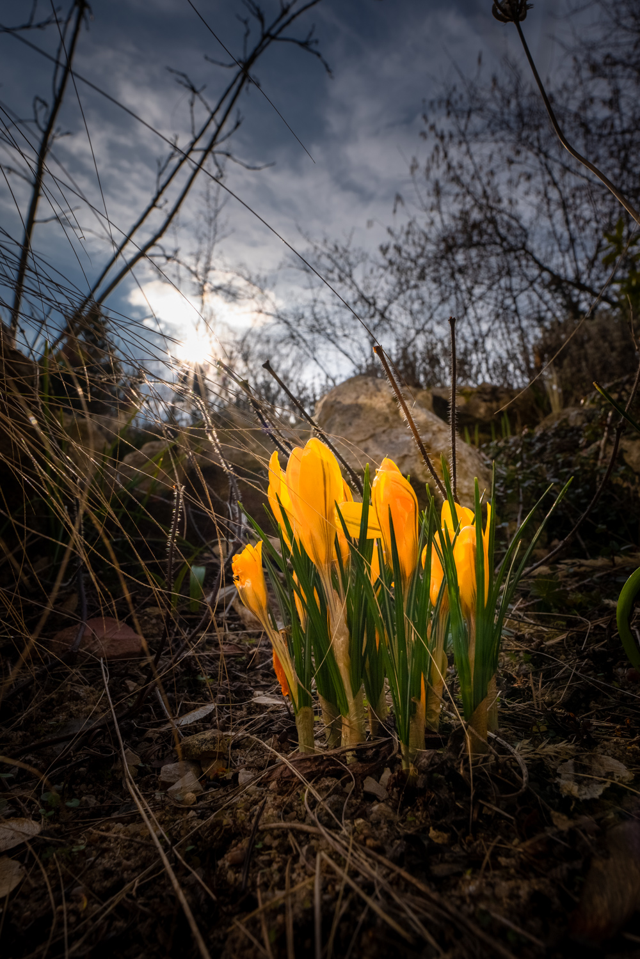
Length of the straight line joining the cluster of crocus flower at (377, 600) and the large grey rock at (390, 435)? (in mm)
About 384 millimetres.
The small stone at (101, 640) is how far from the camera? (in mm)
310 millimetres from the camera.
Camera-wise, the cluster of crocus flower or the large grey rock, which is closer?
The cluster of crocus flower is the nearer one.
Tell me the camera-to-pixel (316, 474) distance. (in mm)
It's roughly 189 millimetres from the lens.
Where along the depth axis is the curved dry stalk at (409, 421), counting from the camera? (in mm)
Depth: 212 millimetres.
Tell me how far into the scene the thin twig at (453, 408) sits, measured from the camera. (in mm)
Close to 222 millimetres.
